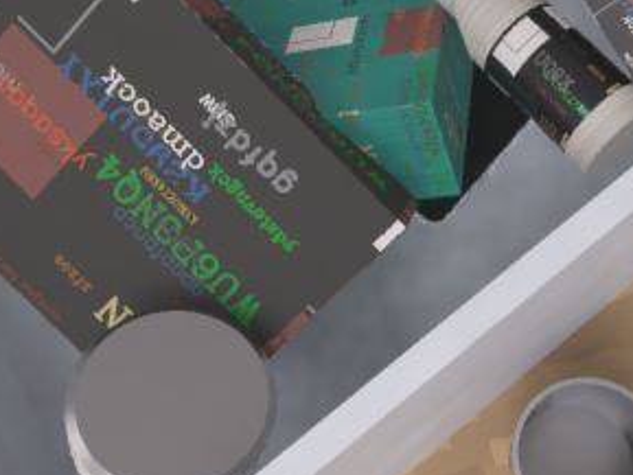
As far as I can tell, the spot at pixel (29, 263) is 16.4 inches from the camera.
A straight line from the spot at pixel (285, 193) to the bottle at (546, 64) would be 5.3 inches long.
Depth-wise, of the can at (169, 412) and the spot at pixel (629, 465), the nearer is the can at (169, 412).
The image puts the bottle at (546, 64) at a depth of 14.9 inches.
